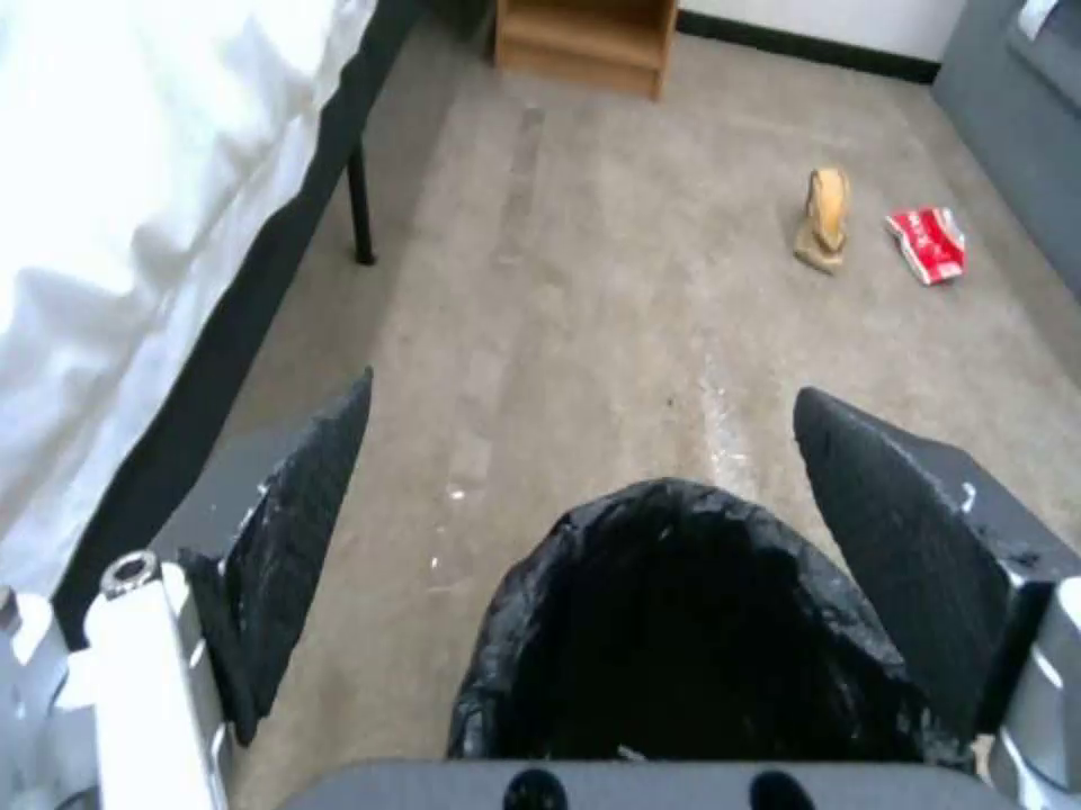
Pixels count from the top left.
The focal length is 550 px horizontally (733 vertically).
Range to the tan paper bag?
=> 997 millimeters.
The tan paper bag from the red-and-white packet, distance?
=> 254 millimeters.
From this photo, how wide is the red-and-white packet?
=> 124 millimeters.
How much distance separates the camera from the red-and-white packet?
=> 1072 millimeters.
